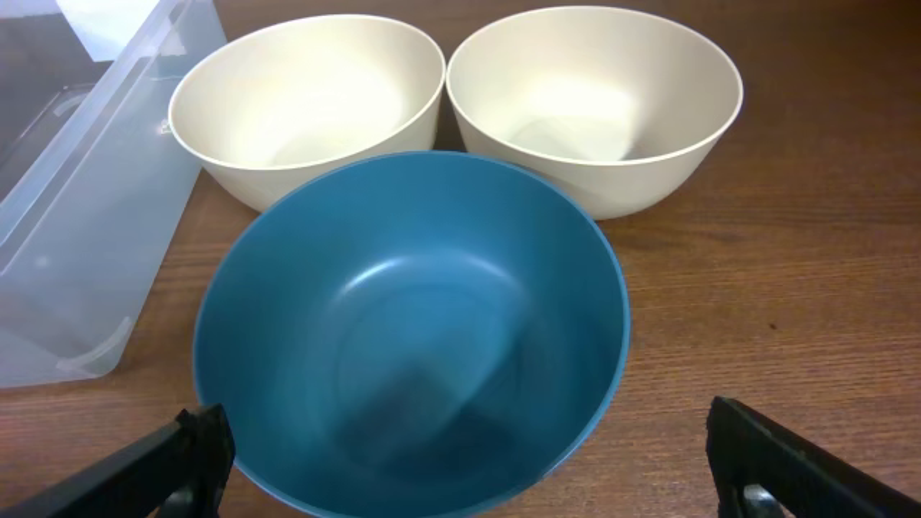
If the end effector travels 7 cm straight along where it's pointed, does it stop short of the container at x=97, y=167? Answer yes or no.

yes

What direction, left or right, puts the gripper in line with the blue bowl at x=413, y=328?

left

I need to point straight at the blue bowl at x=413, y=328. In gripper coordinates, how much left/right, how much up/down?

left: 0.9 in / down: 2.5 in

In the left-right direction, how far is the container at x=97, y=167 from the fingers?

left: 7.0 in

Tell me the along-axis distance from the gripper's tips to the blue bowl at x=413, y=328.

5.3 in

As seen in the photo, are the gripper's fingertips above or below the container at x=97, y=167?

below

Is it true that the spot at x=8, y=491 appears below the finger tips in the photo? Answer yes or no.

yes

